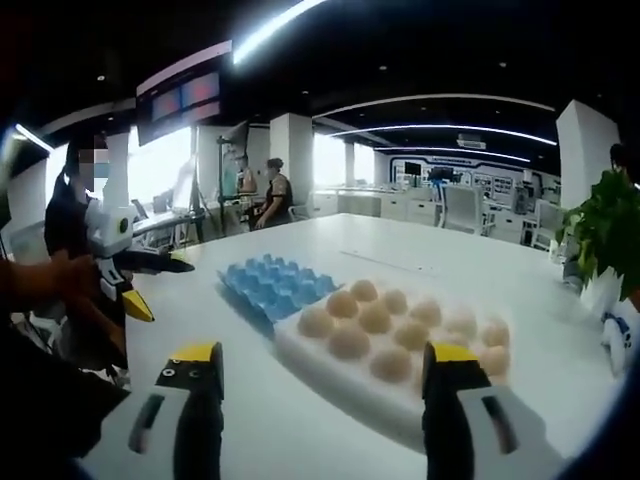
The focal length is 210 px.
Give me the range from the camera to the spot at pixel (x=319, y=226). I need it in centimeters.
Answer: The depth is 96.7 cm.
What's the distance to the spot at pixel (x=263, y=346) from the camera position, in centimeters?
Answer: Somewhere near 24.8 cm.
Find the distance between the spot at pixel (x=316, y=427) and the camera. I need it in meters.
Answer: About 0.140 m from the camera.
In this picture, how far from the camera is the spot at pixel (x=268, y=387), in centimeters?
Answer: Looks like 18.5 cm.
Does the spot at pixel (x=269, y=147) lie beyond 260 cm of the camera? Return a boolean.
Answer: True
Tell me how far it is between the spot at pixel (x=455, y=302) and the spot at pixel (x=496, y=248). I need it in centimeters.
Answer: It comes to 58.0 cm.
